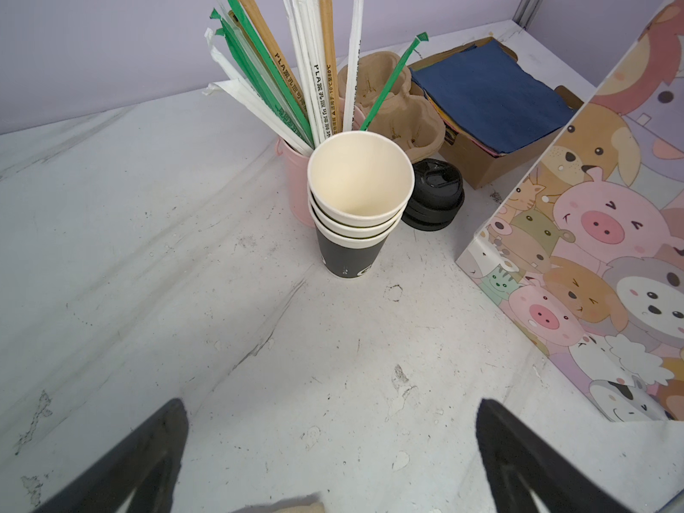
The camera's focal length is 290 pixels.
The surface at column 485, row 440 is at a depth of 9.4 centimeters.
Seen from the camera, the surface at column 328, row 250 lies at a depth of 29.2 centimeters.
Measured from the camera, the surface at column 238, row 192 is 39.6 centimeters away.
